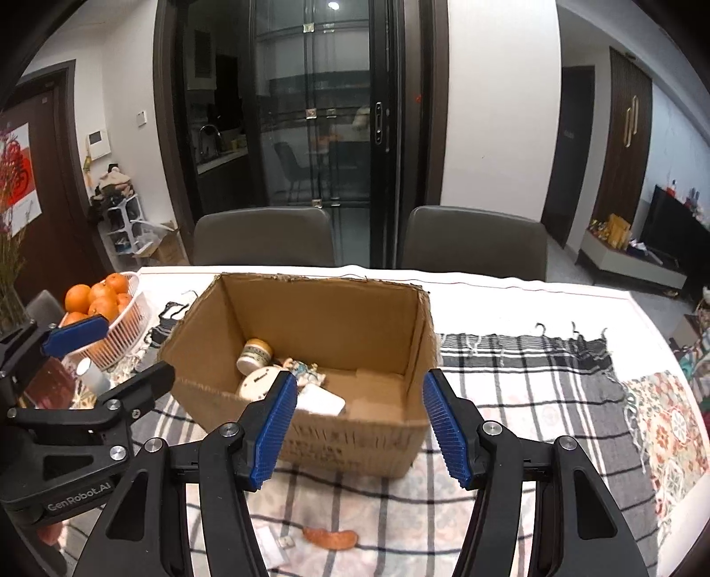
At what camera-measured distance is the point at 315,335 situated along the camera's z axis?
0.329m

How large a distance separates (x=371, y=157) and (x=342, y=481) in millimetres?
1360

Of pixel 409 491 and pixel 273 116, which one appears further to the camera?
pixel 273 116

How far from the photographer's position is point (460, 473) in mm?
69

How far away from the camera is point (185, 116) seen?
114.0cm

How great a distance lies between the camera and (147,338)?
1.345 feet

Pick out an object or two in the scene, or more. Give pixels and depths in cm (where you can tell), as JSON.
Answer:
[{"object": "small figurine", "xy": [304, 371], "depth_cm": 33.5}, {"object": "patterned cloth", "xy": [665, 426]}, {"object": "white card", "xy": [320, 402], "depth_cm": 30.0}, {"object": "small cream jar", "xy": [253, 355], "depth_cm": 33.0}, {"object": "open cardboard box", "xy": [368, 444], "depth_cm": 18.3}, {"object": "white cylinder", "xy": [91, 373]}]

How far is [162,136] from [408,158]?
1.439m

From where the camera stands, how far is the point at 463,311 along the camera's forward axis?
0.465m

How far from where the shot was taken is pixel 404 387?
33.6 cm

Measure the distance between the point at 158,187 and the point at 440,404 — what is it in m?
1.909

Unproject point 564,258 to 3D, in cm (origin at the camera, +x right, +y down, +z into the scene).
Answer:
(205.3, -47.5, 214.6)

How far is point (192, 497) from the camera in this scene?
0.214 meters

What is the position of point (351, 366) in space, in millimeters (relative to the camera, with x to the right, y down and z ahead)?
(-10, 80, 355)

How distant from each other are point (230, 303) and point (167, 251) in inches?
61.32

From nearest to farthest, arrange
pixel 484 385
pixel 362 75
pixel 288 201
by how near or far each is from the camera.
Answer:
pixel 484 385, pixel 362 75, pixel 288 201

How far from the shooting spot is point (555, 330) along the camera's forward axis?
0.418 meters

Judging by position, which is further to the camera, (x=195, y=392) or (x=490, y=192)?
(x=490, y=192)
